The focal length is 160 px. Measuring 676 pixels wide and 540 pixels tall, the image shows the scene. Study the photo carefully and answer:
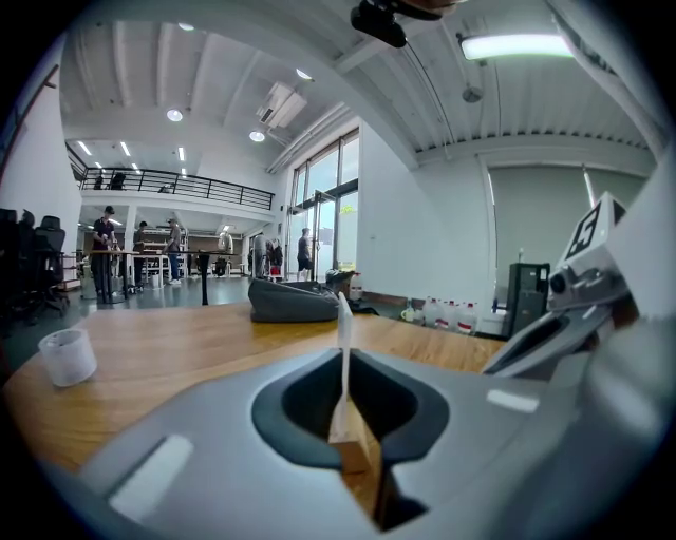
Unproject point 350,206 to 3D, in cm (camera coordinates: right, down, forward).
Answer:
(19.1, -154.0, 370.8)

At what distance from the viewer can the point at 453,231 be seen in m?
2.079

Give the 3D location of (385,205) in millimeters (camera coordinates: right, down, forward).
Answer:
(795, -1206, 2808)

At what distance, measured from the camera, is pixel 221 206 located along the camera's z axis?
445.6 centimetres

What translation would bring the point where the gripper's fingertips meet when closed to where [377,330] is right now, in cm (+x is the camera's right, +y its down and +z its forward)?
(9.8, 13.0, 34.6)

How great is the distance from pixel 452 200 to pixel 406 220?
0.813 meters

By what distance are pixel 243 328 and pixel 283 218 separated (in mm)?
5434

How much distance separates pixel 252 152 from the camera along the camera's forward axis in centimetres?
475.0

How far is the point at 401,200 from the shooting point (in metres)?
2.593

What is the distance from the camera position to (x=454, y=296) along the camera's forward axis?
2.074 metres

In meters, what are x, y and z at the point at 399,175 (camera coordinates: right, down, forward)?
(1.046, -1.718, 2.578)

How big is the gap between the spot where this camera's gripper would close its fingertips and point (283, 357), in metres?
0.254

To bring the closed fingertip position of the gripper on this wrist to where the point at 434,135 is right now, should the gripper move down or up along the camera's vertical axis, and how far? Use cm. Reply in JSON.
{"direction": "up", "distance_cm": 205.3}

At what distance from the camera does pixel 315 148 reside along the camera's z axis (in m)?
4.337

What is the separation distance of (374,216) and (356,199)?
936 millimetres

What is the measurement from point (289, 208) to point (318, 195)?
1494 millimetres

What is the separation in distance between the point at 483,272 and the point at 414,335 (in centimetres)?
226.5

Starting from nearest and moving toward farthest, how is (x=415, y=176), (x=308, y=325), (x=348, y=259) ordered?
(x=308, y=325), (x=415, y=176), (x=348, y=259)

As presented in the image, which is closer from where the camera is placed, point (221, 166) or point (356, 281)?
point (356, 281)

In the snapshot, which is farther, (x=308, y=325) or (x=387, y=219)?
(x=387, y=219)

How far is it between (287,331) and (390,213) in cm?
281.0

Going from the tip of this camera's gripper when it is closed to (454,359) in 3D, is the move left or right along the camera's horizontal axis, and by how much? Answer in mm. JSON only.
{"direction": "right", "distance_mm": 235}

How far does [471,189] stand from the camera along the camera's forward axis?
1849 millimetres

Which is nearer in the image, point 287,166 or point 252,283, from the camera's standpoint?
point 252,283

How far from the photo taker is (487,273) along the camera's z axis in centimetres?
177.9

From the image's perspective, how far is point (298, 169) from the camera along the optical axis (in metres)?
5.315

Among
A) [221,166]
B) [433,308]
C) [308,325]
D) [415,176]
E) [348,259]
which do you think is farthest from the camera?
[221,166]
